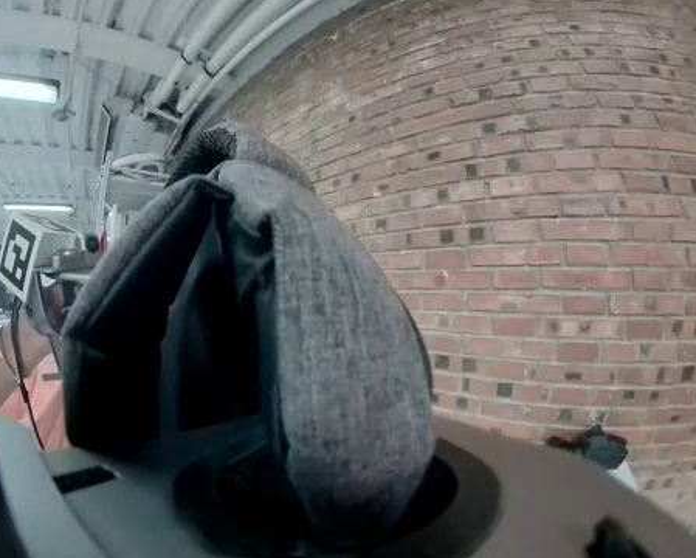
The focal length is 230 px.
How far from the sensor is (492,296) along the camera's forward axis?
1.822ft

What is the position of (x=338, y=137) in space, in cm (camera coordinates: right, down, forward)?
(-3.3, -53.7, 81.6)

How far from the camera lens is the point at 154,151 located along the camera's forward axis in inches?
66.63

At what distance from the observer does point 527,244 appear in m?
0.51

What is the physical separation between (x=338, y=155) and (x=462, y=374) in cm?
83.5

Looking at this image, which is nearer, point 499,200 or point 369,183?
point 499,200

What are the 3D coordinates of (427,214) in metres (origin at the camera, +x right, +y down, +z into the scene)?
(0.227, -0.186, 0.648)

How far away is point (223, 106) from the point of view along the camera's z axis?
137.9 cm

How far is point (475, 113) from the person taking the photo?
55.2 cm

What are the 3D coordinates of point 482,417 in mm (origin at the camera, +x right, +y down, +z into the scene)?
(387, 390, 552)

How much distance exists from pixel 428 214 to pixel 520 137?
335 mm

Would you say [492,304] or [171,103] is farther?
[171,103]

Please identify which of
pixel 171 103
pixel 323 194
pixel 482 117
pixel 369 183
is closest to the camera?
pixel 482 117

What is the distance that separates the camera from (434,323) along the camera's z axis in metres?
0.64

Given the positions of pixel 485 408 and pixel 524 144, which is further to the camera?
pixel 485 408

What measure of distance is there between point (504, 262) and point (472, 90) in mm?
518

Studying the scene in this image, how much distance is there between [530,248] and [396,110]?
0.59 m

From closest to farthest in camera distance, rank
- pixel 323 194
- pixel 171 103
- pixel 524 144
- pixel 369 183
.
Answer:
pixel 524 144
pixel 369 183
pixel 323 194
pixel 171 103

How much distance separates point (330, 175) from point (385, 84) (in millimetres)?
391

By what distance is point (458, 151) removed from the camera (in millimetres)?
588

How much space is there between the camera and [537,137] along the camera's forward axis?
0.47 meters

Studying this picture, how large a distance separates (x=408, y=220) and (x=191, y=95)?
1.70 metres

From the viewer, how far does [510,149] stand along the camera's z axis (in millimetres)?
510
